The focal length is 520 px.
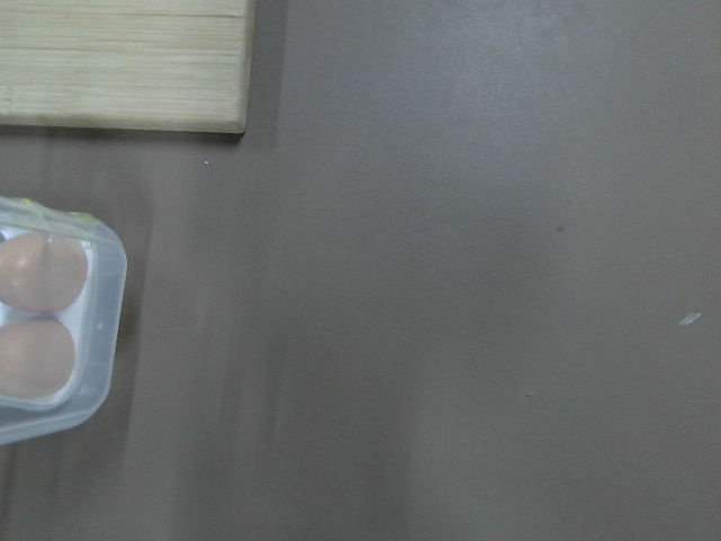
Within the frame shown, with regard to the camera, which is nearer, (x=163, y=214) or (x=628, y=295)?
(x=628, y=295)

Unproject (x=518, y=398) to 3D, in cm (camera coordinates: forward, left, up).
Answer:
(29.5, -8.9, -7.3)

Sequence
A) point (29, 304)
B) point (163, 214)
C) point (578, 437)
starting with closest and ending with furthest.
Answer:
1. point (29, 304)
2. point (578, 437)
3. point (163, 214)

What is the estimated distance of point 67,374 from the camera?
10.69 inches

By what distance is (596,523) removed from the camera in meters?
0.287

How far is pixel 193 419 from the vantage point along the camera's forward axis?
1.001 ft

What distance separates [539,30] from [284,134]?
6.43 inches

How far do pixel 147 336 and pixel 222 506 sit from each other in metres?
0.108

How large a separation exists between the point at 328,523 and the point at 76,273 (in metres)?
0.195

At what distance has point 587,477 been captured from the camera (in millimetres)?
289

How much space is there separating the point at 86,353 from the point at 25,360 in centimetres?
2.7

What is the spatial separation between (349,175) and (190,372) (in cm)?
15.0

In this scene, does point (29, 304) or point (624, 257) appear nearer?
point (29, 304)

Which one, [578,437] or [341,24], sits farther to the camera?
[341,24]

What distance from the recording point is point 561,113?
305 millimetres

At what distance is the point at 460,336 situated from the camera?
0.982ft

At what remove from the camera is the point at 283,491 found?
0.299m

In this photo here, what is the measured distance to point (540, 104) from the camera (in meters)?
0.306

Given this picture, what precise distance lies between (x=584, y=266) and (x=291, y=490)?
211 millimetres

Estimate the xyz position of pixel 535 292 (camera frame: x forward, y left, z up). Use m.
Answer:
(0.298, -0.099, -0.014)

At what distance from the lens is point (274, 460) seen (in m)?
0.300

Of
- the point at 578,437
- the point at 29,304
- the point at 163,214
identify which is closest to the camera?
the point at 29,304

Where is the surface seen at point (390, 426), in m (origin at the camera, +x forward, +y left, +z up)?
(0.298, -0.016, -0.090)
